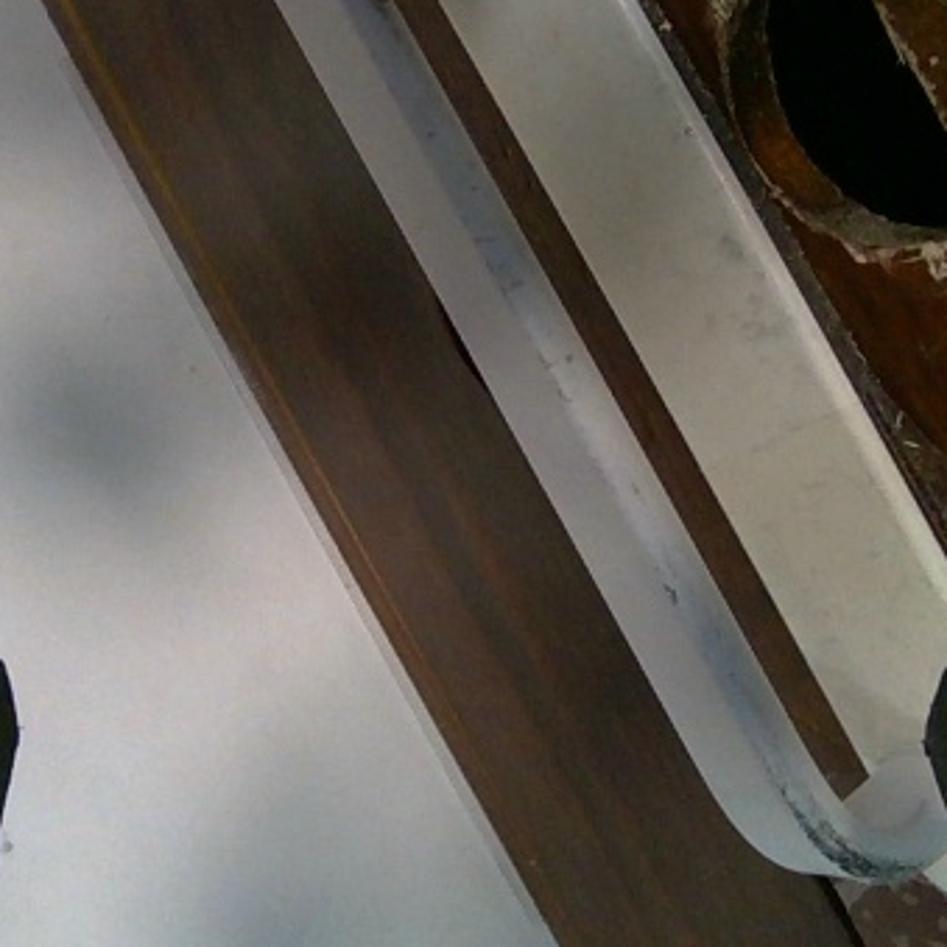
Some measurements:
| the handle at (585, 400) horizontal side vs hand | right |
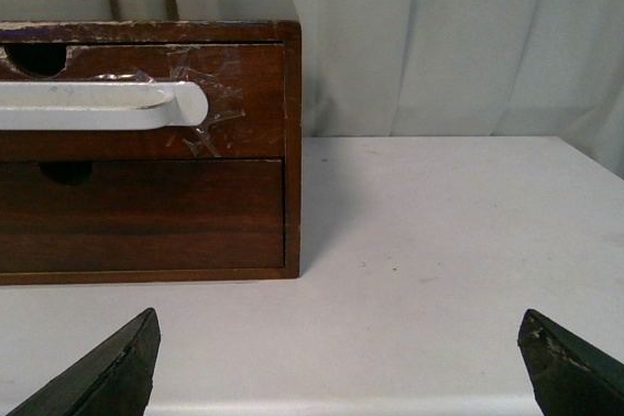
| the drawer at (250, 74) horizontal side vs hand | left |
